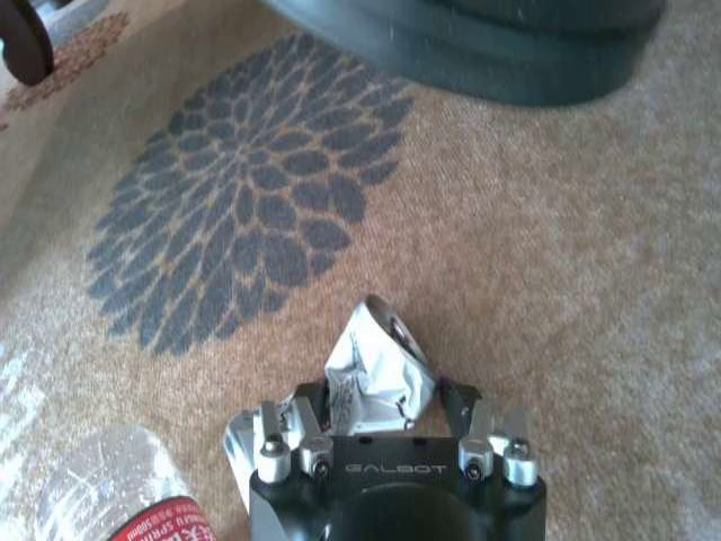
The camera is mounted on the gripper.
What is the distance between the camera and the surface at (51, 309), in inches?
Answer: The surface at (51, 309) sits about 14.6 inches away.
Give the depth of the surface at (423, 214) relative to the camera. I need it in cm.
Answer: Maybe 27.8 centimeters.
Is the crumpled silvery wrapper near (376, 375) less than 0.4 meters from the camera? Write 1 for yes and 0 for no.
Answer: 1
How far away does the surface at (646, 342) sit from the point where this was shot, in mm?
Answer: Maybe 190 millimeters.
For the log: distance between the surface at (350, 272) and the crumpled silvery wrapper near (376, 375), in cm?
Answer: About 9.2 centimeters apart.
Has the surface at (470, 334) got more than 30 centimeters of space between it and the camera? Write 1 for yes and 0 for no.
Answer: 0
